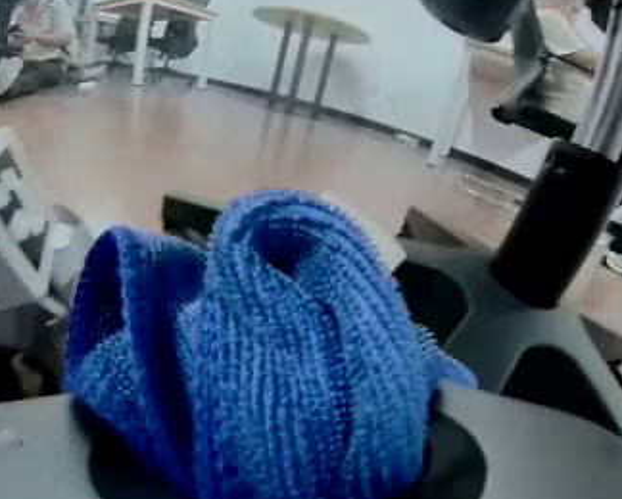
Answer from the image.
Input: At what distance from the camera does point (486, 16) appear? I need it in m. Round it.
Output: ~0.12 metres
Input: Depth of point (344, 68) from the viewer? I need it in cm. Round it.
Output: ~231 centimetres
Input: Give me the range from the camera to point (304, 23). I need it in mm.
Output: ~1897 millimetres
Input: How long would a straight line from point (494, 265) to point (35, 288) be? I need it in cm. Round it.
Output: ~23 centimetres
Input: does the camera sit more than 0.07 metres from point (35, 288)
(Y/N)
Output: Y
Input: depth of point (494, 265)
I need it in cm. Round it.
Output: ~16 centimetres
